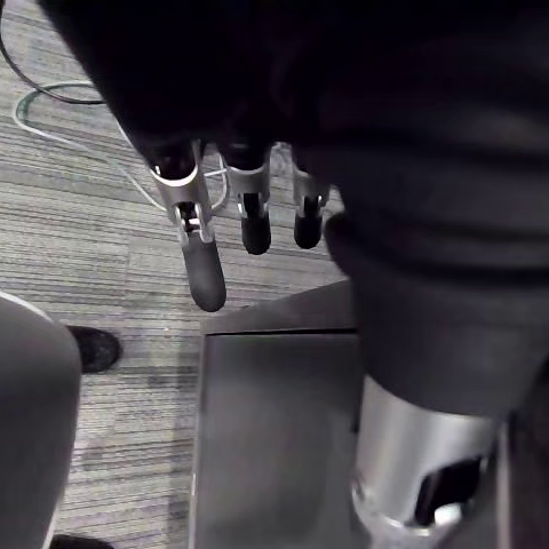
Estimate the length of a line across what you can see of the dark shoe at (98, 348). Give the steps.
Physical size ≈ 6.4 cm
Endpoints: (91, 328), (105, 369)
Size in pixels = √((105 − 91)² + (369 − 328)²) = 43 px
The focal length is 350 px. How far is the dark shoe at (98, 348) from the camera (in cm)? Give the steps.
Depth = focal length × physical size / size in pixels = 350 × 6.4 / 43 = 52.1 cm
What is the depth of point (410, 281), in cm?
6.5
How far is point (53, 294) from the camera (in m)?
0.504
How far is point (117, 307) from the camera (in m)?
0.533
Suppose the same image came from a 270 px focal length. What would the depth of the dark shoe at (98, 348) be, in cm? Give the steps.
Depth = focal length × physical size / size in pixels = 270 × 6.4 / 43 = 40.2 cm
